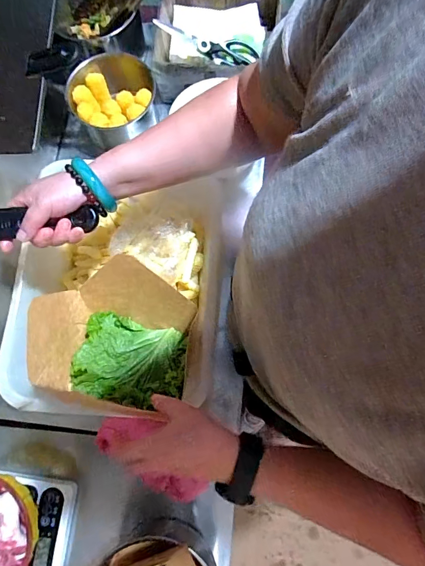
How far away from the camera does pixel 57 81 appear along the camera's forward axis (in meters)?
0.661

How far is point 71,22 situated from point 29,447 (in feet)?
2.574

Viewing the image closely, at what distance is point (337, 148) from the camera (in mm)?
222

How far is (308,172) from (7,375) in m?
0.456

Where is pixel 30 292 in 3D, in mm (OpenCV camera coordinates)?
(-270, 14, 533)

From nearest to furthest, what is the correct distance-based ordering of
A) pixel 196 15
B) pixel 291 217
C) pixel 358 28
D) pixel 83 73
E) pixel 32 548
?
pixel 358 28, pixel 291 217, pixel 32 548, pixel 83 73, pixel 196 15

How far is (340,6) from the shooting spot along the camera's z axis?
0.215 meters

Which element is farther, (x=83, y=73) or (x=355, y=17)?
(x=83, y=73)

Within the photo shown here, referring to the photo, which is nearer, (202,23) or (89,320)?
(89,320)

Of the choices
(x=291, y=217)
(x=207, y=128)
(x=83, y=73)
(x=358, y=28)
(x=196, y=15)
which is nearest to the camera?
(x=358, y=28)

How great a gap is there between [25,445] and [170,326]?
314 mm

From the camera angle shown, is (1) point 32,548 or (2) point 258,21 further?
(2) point 258,21

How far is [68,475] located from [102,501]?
0.215ft

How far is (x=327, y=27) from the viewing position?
0.754 feet

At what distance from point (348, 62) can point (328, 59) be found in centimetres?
2.0

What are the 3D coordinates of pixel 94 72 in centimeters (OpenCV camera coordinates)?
(-20.9, -37.4, 63.9)

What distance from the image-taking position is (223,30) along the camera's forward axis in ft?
2.372

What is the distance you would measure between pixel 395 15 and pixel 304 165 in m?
0.090

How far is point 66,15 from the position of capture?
0.692 m

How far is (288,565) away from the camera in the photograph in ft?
3.812

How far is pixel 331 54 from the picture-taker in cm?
22.5

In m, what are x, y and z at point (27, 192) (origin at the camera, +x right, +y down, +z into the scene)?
(-0.202, -0.099, 0.393)

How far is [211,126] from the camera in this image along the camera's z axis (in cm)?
38.8
